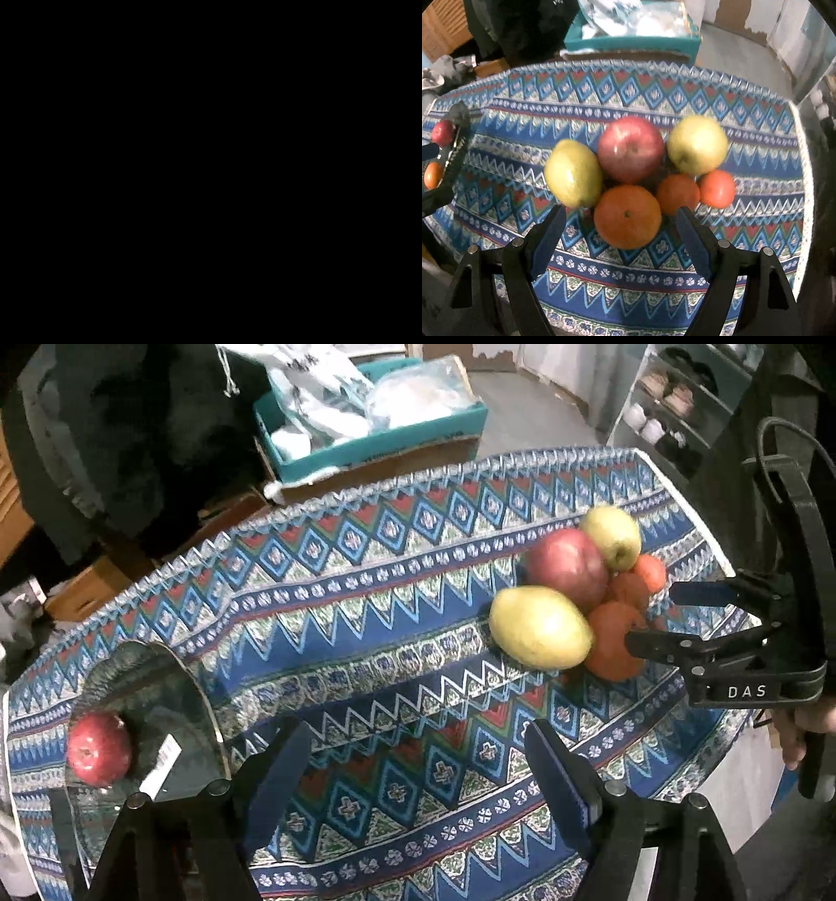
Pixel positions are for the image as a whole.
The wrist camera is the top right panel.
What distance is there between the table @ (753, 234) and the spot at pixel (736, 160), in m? 0.106
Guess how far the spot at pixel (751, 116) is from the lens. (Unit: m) 0.218
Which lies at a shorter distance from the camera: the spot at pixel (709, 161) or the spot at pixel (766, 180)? spot at pixel (709, 161)
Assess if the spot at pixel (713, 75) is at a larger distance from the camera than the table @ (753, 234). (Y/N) Y
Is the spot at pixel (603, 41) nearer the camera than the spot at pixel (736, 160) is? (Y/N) N
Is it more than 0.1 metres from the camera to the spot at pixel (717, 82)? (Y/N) Y
